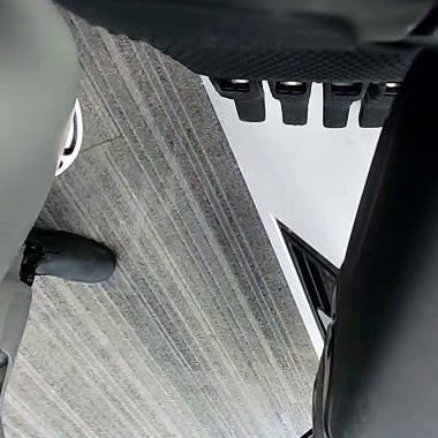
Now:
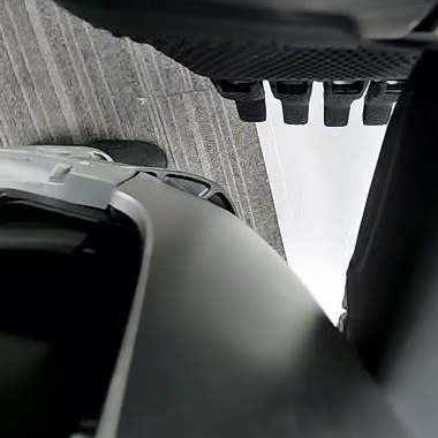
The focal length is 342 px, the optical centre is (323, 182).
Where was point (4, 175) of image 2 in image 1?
out of view
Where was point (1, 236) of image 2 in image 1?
out of view
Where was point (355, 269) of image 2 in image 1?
on the gripper
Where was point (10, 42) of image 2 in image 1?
out of view
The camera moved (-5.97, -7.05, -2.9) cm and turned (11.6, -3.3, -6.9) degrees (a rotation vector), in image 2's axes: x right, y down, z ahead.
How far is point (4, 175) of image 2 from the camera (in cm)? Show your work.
Match in image 1: out of view, so can't triangulate
Estimated depth: about 12.9 cm
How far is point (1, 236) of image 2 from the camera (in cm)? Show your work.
Match in image 1: out of view, so can't triangulate
Estimated depth: about 9.4 cm
